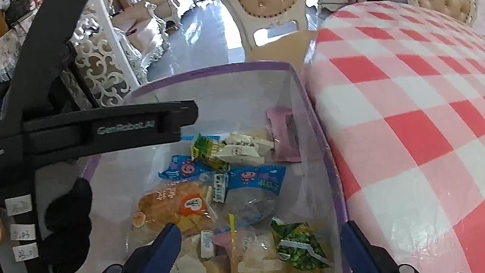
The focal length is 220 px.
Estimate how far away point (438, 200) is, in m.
0.126
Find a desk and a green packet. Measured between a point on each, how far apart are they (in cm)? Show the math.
Desk: at (441, 141), depth ≈ 15.6 cm
Green packet: at (298, 244), depth ≈ 16.3 cm
Offset in the image plane ≈ 16.2 cm
Depth offset = 16.3 - 15.6 = 0.7 cm
Total distance = sqrt(offset in the image plane^2 + depth offset^2) = sqrt(16.2^2 + 0.7^2) = 16.2 cm
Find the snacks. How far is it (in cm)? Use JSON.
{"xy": [251, 199], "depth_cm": 24.6}
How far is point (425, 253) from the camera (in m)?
0.107
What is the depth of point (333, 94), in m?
0.203
